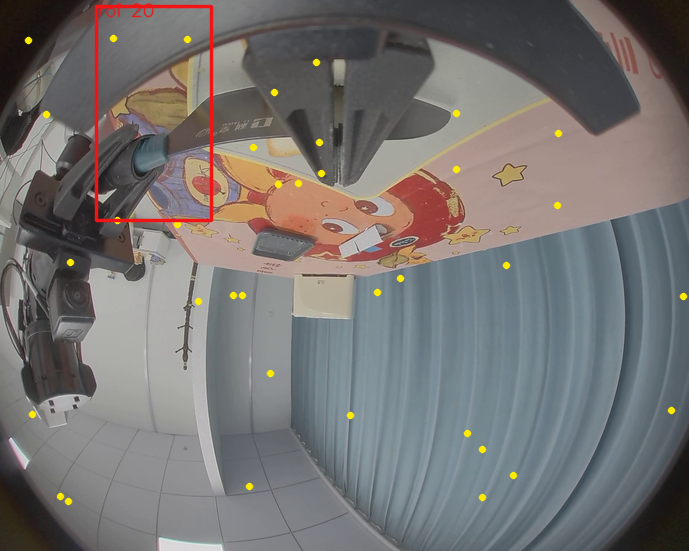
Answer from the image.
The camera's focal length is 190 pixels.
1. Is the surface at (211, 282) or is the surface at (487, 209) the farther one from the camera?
the surface at (211, 282)
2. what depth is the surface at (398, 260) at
47.7 centimeters
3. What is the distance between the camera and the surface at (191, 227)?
29.2 centimeters
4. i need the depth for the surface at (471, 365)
71.6 centimeters
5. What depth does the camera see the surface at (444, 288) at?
90.3 centimeters
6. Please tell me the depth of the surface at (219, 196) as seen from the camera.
20.8 centimeters
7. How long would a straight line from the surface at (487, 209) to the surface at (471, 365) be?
81.8 centimeters
